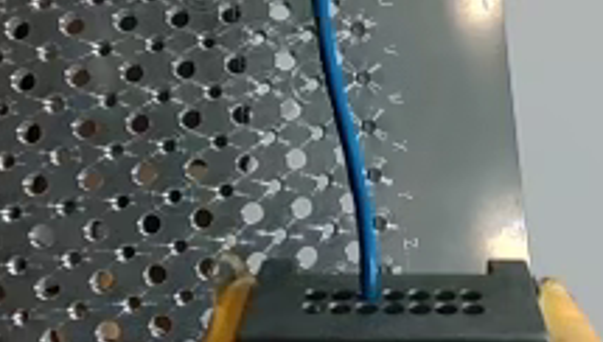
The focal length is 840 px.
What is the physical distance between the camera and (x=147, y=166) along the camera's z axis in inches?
13.33

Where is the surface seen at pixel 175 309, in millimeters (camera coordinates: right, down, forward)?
(-49, 55, 336)

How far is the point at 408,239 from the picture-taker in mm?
341

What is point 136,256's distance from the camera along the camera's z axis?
33.6 centimetres

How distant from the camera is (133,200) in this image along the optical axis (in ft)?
1.106

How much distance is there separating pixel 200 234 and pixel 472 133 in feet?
0.386

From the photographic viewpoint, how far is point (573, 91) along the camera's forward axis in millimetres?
360

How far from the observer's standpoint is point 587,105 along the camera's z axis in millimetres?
360

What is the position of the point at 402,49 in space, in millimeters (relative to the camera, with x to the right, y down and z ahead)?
(41, -50, 344)

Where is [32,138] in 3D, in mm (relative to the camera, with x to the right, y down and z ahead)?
(-104, -12, 339)

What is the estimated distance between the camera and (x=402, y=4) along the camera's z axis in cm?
34.5

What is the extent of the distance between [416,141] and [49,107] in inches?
5.69

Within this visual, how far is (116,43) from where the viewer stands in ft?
1.112

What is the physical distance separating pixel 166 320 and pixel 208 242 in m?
0.035

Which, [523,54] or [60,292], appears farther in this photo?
[523,54]

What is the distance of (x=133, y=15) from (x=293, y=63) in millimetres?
65

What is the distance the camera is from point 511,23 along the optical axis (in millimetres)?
358

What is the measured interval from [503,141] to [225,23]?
122 mm

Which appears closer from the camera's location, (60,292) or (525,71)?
(60,292)

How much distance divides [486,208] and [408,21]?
84 mm
